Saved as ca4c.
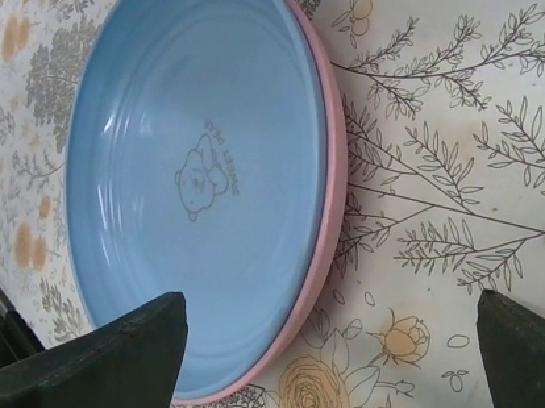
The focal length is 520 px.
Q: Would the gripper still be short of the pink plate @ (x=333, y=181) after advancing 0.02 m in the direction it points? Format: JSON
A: {"value": true}
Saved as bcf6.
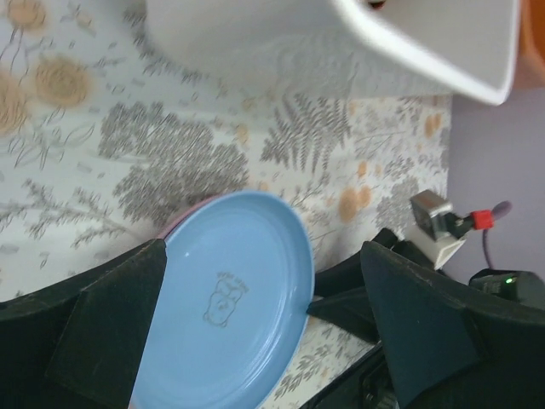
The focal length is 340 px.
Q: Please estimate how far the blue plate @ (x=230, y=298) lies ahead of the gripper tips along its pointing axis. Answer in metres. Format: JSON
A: {"value_m": 0.042}
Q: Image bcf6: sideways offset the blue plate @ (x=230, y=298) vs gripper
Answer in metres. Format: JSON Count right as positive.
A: {"right_m": -0.030}
